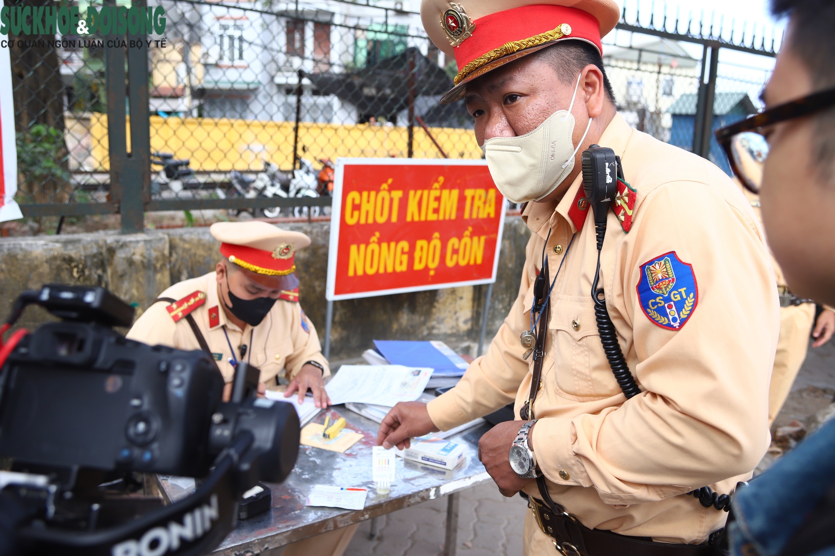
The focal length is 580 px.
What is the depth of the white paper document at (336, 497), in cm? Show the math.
Edges: (309, 495), (365, 499)
Actual span ≈ 16.5 cm
Span in the image = √((365 - 309)² + (499 - 495)²) = 56 px
Depth = focal length · actual span / span in the image = 580 · 16.5 / 56 = 170.9 cm
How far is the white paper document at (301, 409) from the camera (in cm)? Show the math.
Edges: (265, 389), (306, 423)
Actual span ≈ 20.8 cm
Span in the image = √((306 - 265)² + (423 - 389)²) = 53 px
Depth = focal length · actual span / span in the image = 580 · 20.8 / 53 = 227.6 cm
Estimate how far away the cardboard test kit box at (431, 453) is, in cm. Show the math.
Edges: (410, 446), (464, 459)
Actual span ≈ 18.4 cm
Span in the image = √((464 - 410)² + (459 - 446)²) = 56 px
Depth = focal length · actual span / span in the image = 580 · 18.4 / 56 = 190.6 cm
